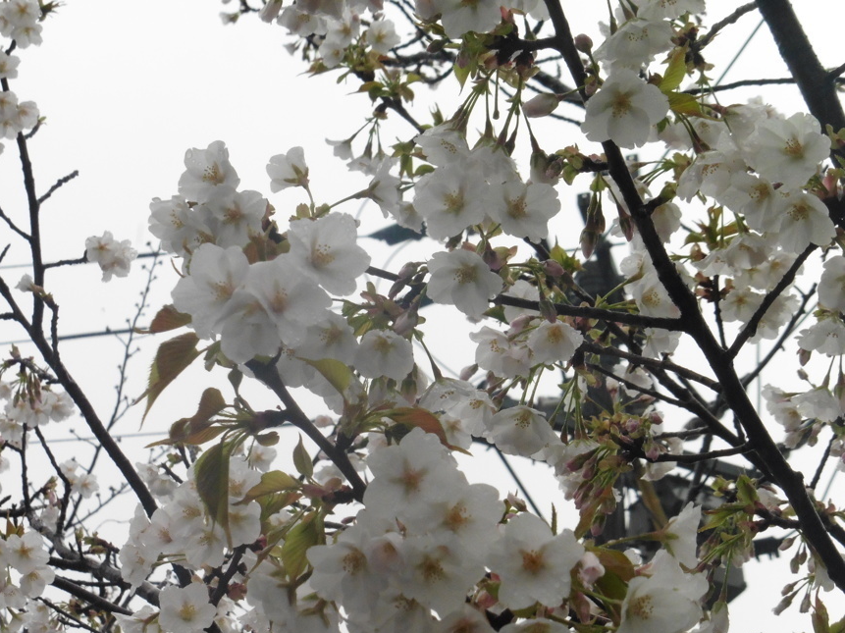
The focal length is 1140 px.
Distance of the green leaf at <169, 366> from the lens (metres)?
0.525

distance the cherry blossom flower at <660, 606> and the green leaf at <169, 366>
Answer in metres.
0.243

